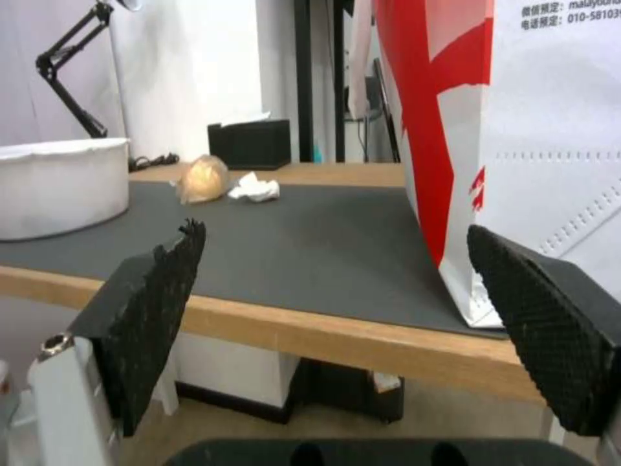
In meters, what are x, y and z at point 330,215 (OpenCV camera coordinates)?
(0.029, -0.019, 0.464)

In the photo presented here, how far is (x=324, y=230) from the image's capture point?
1.349 feet

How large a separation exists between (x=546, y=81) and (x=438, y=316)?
0.14 metres

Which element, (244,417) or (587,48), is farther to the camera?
(244,417)

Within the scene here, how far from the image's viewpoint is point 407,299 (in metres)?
0.26

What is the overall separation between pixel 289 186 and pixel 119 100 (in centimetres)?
79.7

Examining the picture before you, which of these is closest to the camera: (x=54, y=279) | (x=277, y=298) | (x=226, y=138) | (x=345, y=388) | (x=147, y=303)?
(x=147, y=303)

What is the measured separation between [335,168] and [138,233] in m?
0.48

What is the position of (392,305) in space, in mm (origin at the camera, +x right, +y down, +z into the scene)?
(65, 44, 251)

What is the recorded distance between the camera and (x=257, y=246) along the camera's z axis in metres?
0.38

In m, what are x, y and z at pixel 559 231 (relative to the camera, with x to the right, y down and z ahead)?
(0.166, 0.000, 0.209)

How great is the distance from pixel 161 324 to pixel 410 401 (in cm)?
133.1

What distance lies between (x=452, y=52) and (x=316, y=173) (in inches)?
21.33

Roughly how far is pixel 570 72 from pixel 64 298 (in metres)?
0.47

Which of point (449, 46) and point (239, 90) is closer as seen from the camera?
point (449, 46)

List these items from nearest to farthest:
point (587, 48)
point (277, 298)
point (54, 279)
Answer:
point (587, 48) < point (277, 298) < point (54, 279)

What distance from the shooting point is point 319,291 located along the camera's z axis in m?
0.28

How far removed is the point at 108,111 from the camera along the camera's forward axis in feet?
3.56

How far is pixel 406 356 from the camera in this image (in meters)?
0.21

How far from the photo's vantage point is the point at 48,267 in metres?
0.37

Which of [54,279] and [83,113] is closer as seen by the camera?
[54,279]

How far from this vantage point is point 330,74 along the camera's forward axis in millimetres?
1387

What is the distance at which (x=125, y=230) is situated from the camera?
0.46 meters
